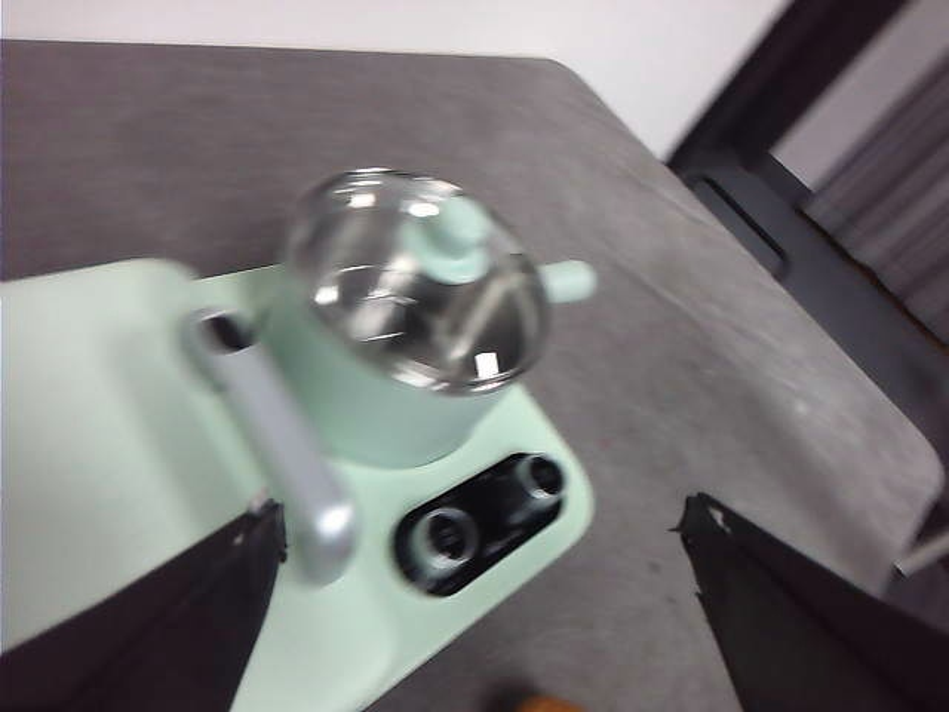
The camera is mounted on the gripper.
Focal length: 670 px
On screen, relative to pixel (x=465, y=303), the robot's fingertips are lower.
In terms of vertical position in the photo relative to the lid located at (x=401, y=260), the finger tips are further down.
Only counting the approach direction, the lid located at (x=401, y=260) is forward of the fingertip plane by 25.6 centimetres.
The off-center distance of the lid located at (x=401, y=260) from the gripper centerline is 4.7 centimetres to the left.
